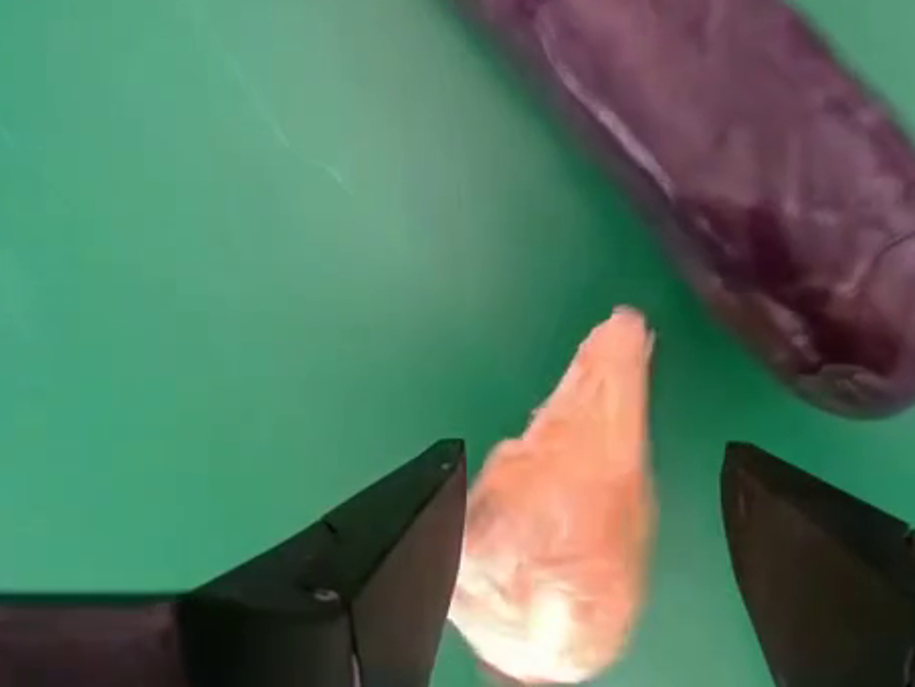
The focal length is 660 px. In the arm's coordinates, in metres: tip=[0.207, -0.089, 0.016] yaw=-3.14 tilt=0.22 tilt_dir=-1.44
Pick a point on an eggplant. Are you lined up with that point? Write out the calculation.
Eggplant: pixel (734, 180)
Spot straight below the gripper: (596, 469)
Gap right in the picture ≈ 0.019 m
Gap up in the picture ≈ 0.046 m
Picture right, in the arm's axes = (cos(yaw), sin(yaw)) = (cos(-3.14), sin(-3.14)) = (-1.000, -0.002)
Picture up, in the arm's axes = (-sin(yaw), cos(yaw)) = (0.002, -1.000)
Move = gap right × picture right + gap up × picture up = 0.019 × (-1.000, -0.002) + 0.046 × (0.002, -1.000) = (-0.019, -0.046) m
New position = tip + move = (0.207, -0.089) + (-0.019, -0.046) = (0.188, -0.135) m
Length of the move = √((-0.019)² + (-0.046)²) = 0.050 m
Lined up (within 0.02 m)? 0.050 ≥ 0.02, so no
